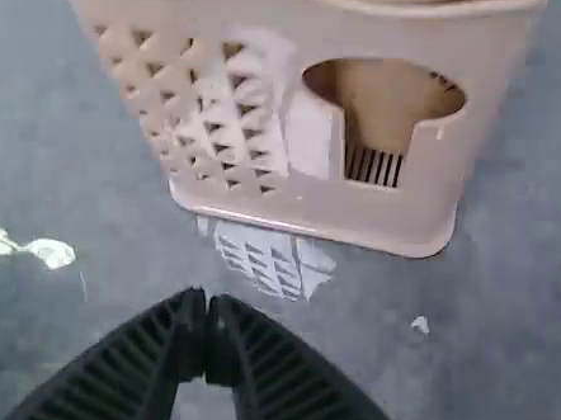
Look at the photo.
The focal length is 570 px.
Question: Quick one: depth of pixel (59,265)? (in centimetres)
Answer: Looks like 29.0 cm.

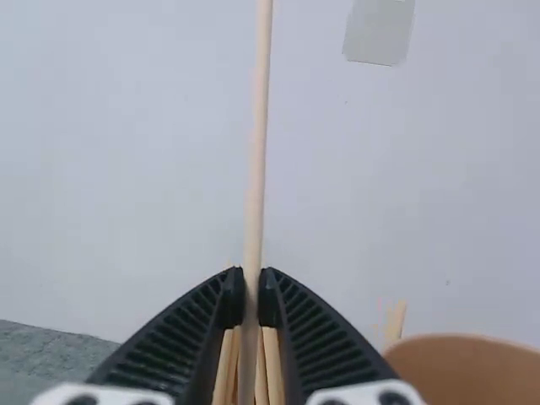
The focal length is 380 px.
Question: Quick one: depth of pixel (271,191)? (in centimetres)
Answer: Looks like 39.2 cm.

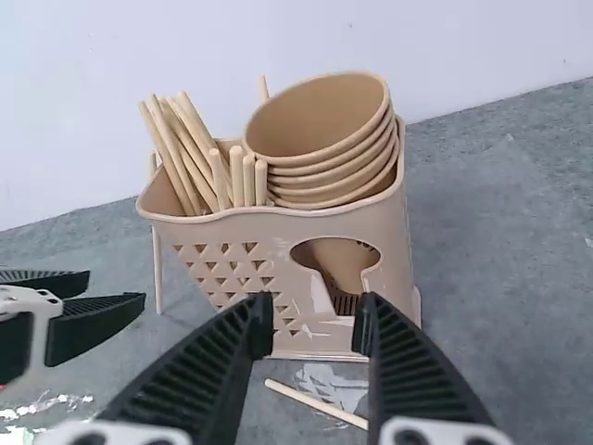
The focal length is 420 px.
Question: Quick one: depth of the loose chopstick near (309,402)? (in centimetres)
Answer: Looks like 29.4 cm.

